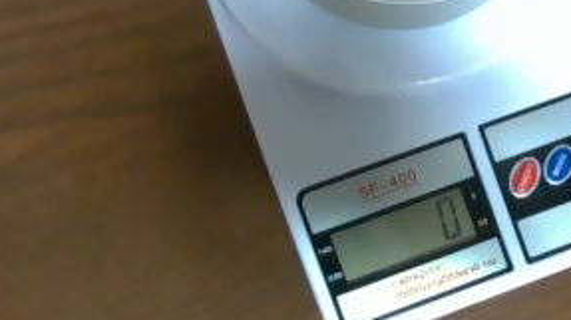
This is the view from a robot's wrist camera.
Question: Give the depth of the spot at pixel x=341, y=38 relative to the camera.
Answer: 23.2 cm.

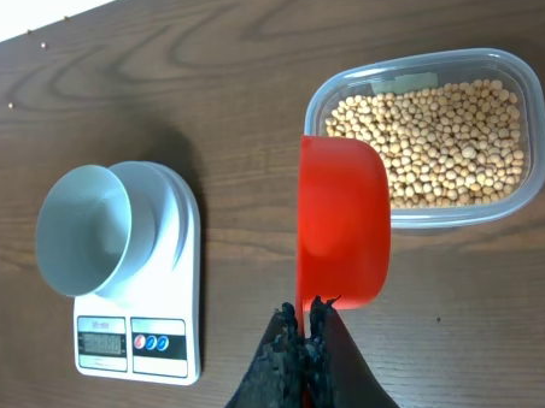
Question: Give the depth of the spot at pixel x=426, y=236 relative to the camera.
Answer: 31.6 cm.

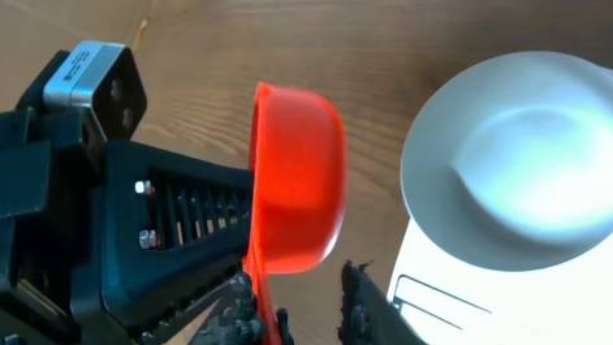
Question: Give the depth of the spot at pixel x=152, y=301 relative to the camera.
Answer: 12.9 cm.

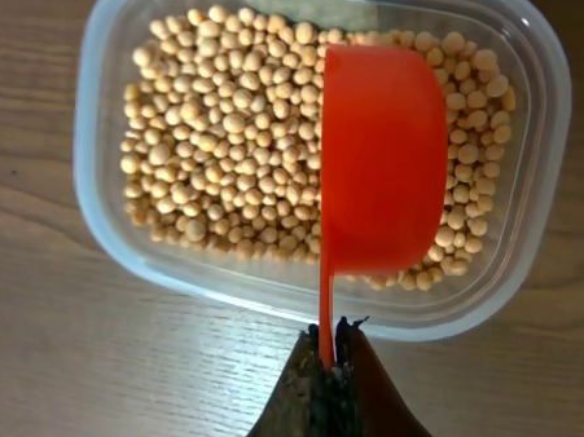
Question: Give the depth of the spot at pixel x=575, y=255 relative to the camera.
Answer: 18.8 cm.

